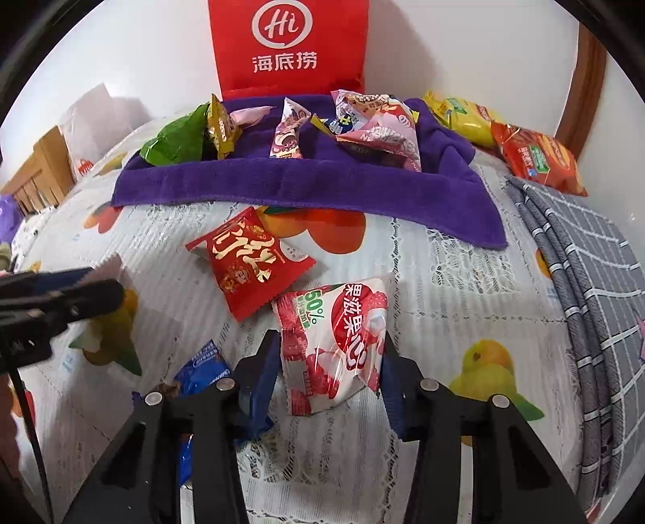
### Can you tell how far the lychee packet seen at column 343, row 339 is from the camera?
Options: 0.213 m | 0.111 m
0.111 m

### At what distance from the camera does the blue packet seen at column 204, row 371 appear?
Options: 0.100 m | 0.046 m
0.100 m

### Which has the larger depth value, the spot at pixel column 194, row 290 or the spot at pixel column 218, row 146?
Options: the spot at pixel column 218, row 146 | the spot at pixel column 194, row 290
the spot at pixel column 218, row 146

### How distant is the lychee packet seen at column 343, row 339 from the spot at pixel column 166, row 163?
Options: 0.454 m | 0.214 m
0.214 m

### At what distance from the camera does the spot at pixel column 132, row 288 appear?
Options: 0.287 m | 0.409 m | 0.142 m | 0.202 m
0.142 m

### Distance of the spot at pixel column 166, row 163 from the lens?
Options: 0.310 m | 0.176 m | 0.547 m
0.176 m

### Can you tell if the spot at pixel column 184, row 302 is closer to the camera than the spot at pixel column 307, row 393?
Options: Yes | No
No

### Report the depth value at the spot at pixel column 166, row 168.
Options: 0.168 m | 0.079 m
0.168 m

